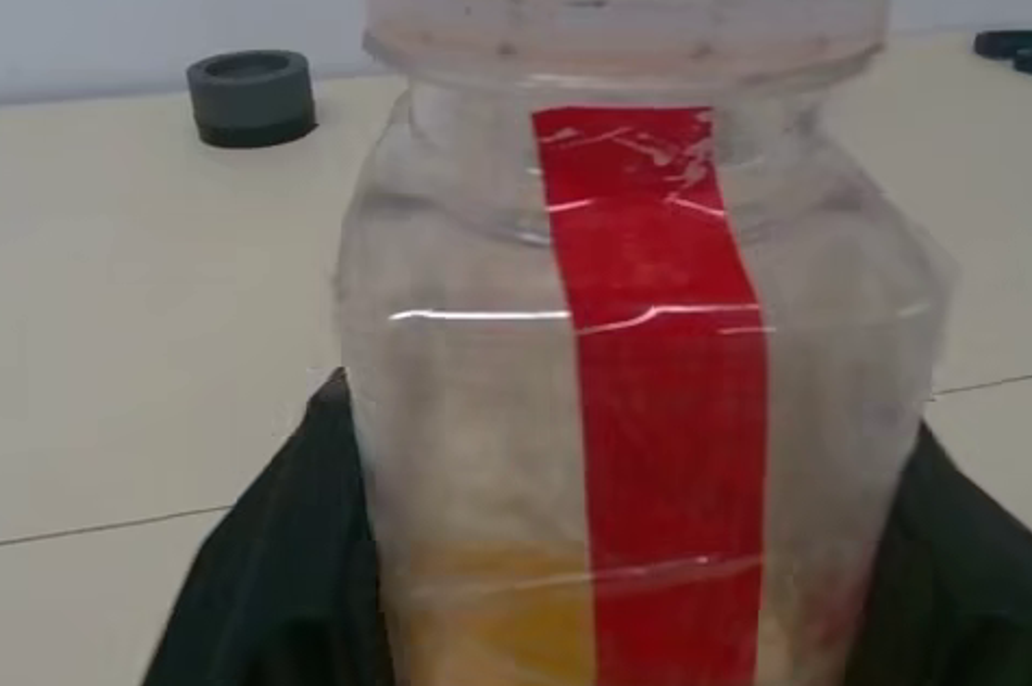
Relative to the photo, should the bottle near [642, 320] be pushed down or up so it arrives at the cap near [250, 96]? up
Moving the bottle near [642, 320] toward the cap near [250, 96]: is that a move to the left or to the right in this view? left
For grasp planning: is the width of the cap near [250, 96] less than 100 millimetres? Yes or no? Yes.
